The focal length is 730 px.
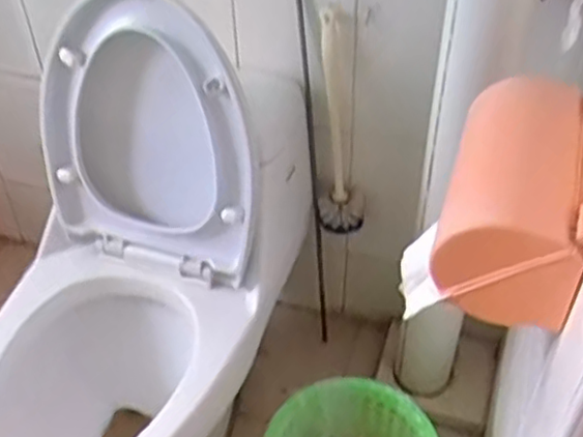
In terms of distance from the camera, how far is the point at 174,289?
119.3 centimetres

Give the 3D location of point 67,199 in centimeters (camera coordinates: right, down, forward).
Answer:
(-36.5, -3.1, 119.4)

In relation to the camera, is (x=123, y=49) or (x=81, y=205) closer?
(x=123, y=49)

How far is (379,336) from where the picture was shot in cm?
151.7

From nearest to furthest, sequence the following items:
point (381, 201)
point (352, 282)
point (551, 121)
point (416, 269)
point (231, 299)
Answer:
1. point (551, 121)
2. point (416, 269)
3. point (231, 299)
4. point (381, 201)
5. point (352, 282)

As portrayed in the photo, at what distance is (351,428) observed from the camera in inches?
47.01

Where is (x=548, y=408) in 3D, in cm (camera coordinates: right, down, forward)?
(27.8, 20.6, 78.0)

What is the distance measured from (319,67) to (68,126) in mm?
407

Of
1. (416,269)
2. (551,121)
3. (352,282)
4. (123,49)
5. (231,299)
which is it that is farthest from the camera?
(352,282)

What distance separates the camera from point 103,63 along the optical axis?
1.064m

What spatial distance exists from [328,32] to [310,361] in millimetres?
773

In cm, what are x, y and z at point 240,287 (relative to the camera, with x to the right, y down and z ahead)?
(-8.1, 11.0, 116.1)

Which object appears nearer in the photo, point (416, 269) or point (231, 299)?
point (416, 269)

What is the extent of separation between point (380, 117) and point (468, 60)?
319mm

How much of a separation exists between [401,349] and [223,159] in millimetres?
600

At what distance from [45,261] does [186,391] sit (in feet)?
1.085

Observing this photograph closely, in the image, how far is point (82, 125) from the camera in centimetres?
113.0

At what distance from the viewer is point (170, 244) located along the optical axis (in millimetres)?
1175

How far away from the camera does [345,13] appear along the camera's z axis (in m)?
1.117

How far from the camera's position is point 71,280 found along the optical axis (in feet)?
4.057

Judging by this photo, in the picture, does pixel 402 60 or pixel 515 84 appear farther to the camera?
pixel 402 60

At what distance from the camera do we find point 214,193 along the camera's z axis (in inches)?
42.22

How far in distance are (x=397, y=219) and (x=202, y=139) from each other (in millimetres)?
450
